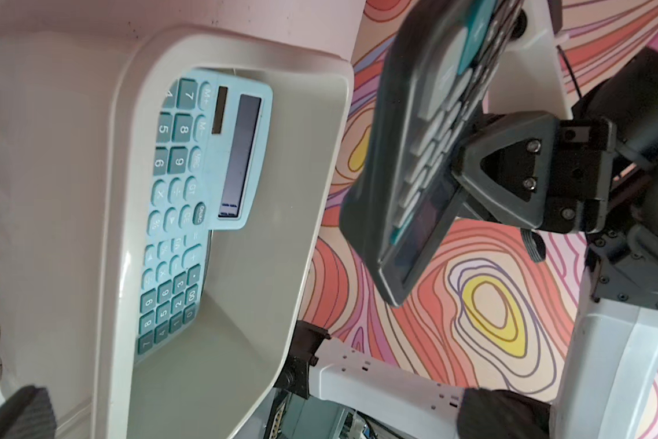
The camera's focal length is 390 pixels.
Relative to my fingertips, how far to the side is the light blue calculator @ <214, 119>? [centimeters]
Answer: left 4.5 cm
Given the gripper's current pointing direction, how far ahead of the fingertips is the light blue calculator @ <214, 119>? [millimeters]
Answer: 213 mm
